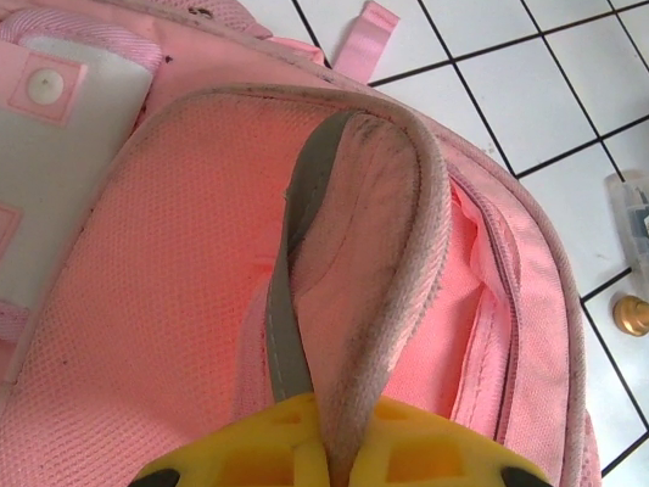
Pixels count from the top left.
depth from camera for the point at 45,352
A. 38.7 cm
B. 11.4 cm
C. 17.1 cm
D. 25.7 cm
C
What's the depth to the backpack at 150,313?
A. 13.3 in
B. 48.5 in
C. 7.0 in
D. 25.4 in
C
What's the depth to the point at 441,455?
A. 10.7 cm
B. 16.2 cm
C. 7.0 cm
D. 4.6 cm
C
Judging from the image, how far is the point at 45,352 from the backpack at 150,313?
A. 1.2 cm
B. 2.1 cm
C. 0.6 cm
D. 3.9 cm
D
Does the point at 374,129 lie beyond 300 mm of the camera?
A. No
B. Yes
A
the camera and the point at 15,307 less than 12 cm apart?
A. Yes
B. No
B
